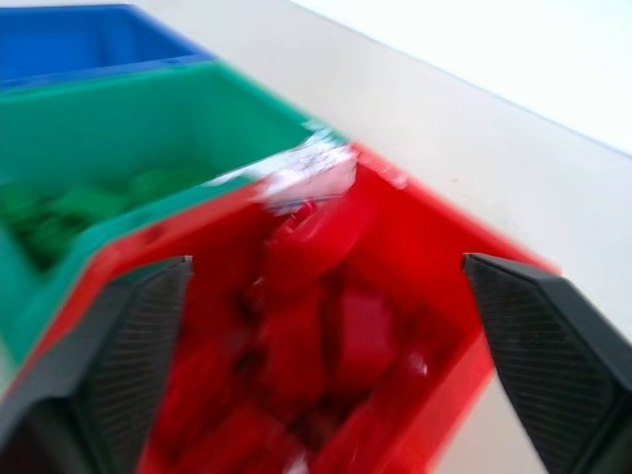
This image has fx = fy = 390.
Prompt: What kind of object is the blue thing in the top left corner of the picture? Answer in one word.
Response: Bin

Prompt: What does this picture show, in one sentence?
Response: A gripper with two dark fingers is over a red bin of red blocks, with a green bin of green pieces and a blue bin beside it.

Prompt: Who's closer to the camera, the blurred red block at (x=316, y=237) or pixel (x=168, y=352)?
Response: Pixel (x=168, y=352) is in front.

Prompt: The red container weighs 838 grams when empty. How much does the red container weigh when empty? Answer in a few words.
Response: 838 grams

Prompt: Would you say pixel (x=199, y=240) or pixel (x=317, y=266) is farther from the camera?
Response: The farther one is pixel (x=317, y=266).

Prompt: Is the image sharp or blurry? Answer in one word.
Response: Blurry

